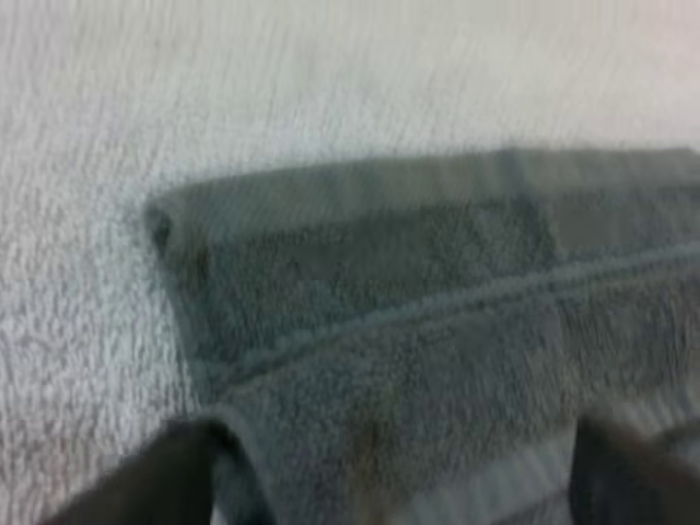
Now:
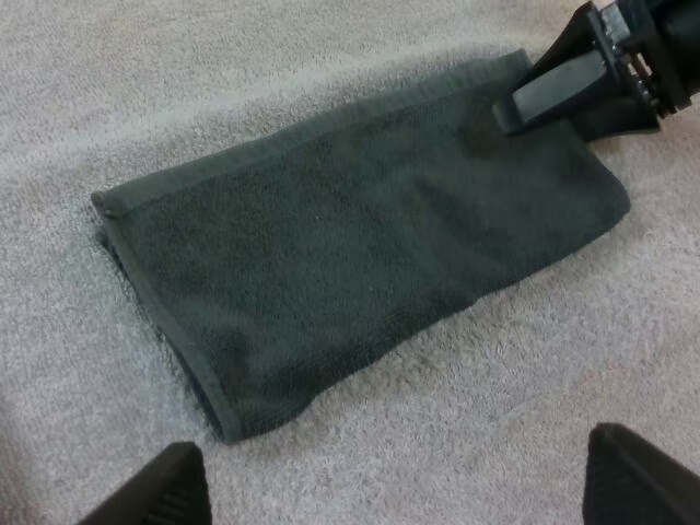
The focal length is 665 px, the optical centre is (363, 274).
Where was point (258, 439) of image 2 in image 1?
out of view
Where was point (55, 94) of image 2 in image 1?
out of view
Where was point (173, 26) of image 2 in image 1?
out of view
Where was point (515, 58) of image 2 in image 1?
out of view
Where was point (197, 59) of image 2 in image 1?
out of view
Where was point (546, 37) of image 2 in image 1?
out of view
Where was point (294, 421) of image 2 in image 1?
out of view
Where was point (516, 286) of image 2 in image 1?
out of view
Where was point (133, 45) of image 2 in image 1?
out of view
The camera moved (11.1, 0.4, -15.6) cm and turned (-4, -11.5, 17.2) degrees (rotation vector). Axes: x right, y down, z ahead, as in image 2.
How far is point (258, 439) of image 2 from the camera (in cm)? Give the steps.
In image 1: out of view, so can't triangulate
Depth by eye ≈ 29.8 cm
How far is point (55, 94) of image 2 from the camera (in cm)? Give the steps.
In image 1: out of view, so can't triangulate
Depth by eye ≈ 32.8 cm
